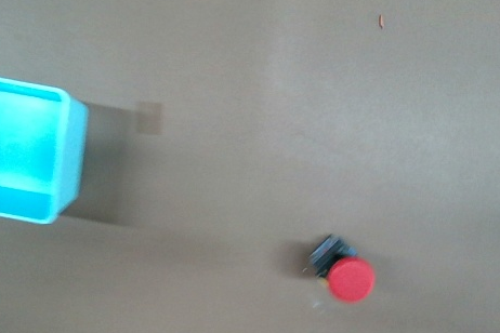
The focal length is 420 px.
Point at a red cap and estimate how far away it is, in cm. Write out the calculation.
Pixel: (352, 275)
Endpoints: (328, 280), (373, 280)
Size in pixels = 373 - 328 = 45 px
Actual size ~ 4.0 cm
Depth = focal length * actual size / size in pixels = 420 * 4.0 / 45 = 37.3 cm
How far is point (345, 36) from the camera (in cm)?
38.6
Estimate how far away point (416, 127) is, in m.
0.403
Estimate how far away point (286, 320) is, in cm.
44.0
